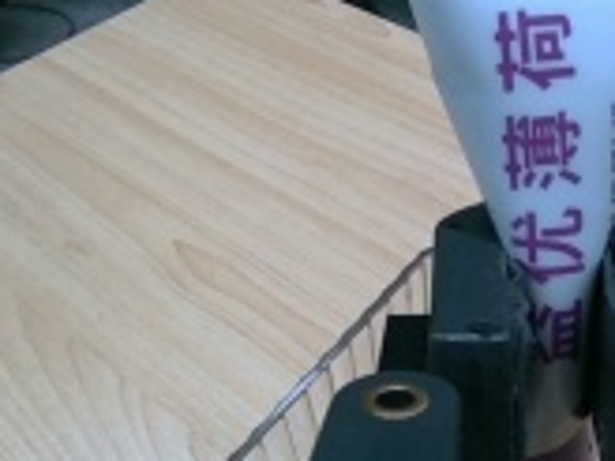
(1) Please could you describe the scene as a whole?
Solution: A dark gripper is at the lower right, with a white tube bearing purple Chinese characters between its jaws. Behind it is a light surface with a wood-grain pattern, and its edge runs diagonally across the view. The image is rather blurry, and there are darker areas in the top corners.
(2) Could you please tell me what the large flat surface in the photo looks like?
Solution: Light brown with wood grain
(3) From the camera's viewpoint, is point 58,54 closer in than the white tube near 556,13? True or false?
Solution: false
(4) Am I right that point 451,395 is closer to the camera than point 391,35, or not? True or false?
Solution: true
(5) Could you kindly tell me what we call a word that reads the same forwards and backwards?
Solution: A palindrome
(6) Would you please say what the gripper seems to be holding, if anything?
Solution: It seems to be holding a white tube with purple Chinese characters on it.
